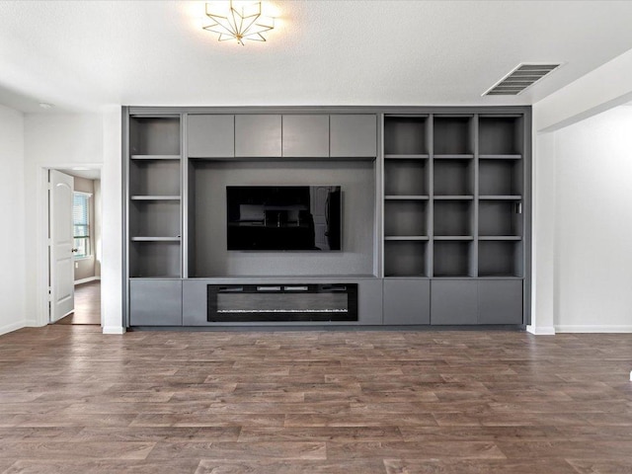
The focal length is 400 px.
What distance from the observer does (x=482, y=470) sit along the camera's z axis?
76.4 inches

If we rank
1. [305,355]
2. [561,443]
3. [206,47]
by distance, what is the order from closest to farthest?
[561,443], [206,47], [305,355]

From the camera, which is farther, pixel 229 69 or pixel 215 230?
pixel 215 230

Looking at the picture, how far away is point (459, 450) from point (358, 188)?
3.34 meters

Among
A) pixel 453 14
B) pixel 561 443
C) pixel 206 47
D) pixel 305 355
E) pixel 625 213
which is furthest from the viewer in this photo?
pixel 625 213

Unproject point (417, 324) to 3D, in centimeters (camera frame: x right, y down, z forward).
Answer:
(116, 101, 458)

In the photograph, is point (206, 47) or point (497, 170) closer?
point (206, 47)

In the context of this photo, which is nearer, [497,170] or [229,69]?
[229,69]

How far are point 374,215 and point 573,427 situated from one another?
116 inches

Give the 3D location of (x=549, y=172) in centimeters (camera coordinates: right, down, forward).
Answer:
(263, -73, 448)

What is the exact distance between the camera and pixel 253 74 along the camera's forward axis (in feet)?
12.0

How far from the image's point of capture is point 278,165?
16.2ft

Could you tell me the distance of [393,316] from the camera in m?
4.57

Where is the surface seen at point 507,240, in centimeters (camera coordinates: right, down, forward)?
(230, 4, 480)

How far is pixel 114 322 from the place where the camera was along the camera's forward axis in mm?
4559

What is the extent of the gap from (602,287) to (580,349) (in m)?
1.05

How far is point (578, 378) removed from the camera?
3.14m

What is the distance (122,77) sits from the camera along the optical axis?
12.2 ft

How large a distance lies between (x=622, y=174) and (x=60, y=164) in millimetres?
6605

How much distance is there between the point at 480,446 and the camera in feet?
7.06

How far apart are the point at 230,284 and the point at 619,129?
15.6 feet

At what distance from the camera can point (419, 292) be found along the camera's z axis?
4.56 metres

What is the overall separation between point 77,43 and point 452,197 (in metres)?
3.84
